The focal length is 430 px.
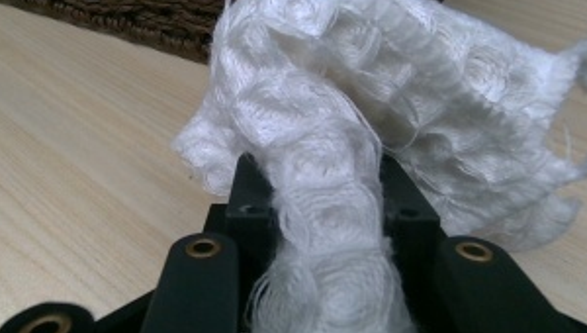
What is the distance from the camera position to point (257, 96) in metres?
0.086

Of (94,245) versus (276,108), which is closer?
(276,108)

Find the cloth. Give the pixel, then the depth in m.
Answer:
(366, 61), 0.082 m

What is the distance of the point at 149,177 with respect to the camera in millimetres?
160

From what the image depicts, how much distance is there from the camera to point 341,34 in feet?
0.266

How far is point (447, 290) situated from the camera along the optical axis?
6.4 centimetres

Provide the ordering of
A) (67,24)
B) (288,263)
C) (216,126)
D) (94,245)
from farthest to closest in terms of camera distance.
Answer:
(67,24) → (94,245) → (216,126) → (288,263)

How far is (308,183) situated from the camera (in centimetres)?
7.9

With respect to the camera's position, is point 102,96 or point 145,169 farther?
point 102,96

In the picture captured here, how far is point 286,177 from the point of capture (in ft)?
0.264

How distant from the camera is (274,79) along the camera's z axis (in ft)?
0.279

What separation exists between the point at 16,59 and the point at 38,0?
0.114 feet

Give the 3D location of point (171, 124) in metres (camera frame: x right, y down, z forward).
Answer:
(-0.051, -0.018, 0.175)

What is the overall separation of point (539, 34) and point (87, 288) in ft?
0.726

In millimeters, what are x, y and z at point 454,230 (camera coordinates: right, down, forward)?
(37, 15, 100)

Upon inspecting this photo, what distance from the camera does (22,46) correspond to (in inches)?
8.06

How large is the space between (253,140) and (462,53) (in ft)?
0.145

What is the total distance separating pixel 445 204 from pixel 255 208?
0.046m
